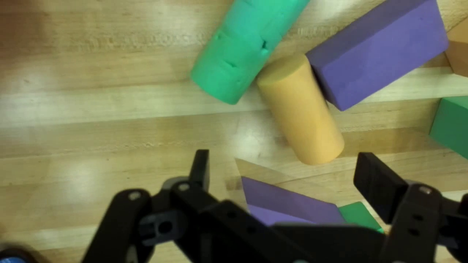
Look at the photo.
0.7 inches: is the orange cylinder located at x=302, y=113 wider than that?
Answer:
Yes.
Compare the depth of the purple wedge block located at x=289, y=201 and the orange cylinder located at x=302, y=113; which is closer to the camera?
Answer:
The orange cylinder.
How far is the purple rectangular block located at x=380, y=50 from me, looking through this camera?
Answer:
6.3 inches.
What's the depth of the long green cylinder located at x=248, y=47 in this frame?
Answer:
6.1 inches.
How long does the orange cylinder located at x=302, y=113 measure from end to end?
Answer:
3.2 inches.
